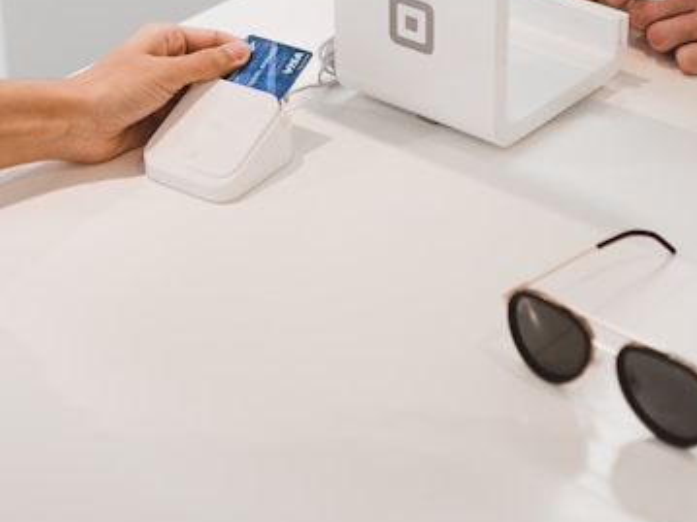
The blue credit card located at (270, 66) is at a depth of 1.5 m.
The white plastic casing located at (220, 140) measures 0.1 m across.
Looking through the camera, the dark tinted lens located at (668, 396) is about 1.2 m away.
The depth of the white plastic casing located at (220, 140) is 1.5 m.
